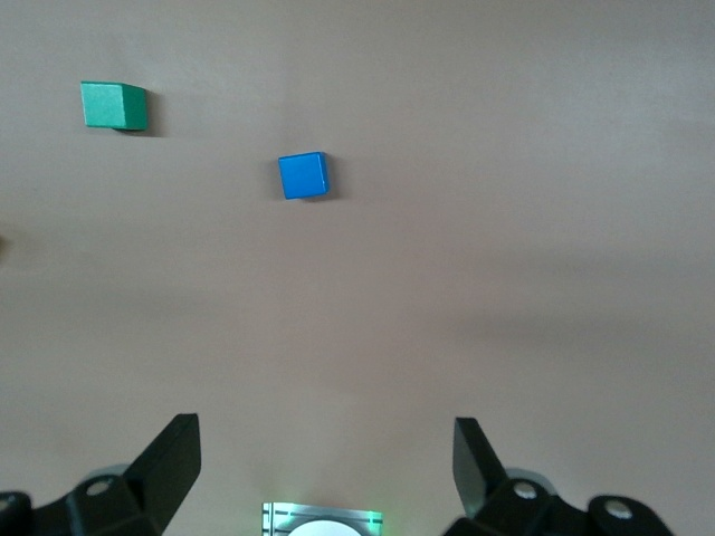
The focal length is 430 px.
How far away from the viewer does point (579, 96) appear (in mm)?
512

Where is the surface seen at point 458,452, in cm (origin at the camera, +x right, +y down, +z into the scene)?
(3.3, 6.1, 14.3)

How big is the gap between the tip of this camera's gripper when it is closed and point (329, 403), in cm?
49.5

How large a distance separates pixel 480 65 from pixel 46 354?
723 millimetres

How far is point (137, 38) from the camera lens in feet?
1.69

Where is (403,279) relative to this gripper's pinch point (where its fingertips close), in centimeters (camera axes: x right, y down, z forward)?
(6.9, -4.6, 41.8)

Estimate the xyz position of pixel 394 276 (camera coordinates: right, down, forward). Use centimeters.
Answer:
(4.6, 0.9, 58.1)

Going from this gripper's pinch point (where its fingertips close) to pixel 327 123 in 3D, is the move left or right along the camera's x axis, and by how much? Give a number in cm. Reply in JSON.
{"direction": "left", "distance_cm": 2.9}

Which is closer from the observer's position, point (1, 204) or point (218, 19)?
point (218, 19)

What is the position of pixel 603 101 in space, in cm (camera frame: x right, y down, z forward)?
(29.1, -20.2, 51.2)

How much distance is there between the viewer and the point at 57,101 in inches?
21.20

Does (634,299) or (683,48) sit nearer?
(683,48)

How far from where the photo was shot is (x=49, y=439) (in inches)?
26.62

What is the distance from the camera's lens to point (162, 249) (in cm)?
58.5

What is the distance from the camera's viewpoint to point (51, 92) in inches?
21.10

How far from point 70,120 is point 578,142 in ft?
2.09

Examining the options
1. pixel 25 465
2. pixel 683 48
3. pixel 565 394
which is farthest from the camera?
pixel 25 465

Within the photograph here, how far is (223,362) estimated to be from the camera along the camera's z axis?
24.66 inches

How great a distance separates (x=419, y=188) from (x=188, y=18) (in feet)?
1.12

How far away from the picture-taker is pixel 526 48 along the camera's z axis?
501 millimetres

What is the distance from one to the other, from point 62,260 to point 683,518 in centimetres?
99.9

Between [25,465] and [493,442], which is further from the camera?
[25,465]

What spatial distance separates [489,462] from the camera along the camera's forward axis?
11.8 cm

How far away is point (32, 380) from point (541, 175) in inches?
30.88

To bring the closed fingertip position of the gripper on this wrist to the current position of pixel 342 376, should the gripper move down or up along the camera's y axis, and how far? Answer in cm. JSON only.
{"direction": "down", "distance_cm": 9.5}

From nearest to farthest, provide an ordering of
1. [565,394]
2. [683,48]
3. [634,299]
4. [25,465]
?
1. [683,48]
2. [634,299]
3. [565,394]
4. [25,465]

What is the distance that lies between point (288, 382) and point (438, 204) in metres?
0.33
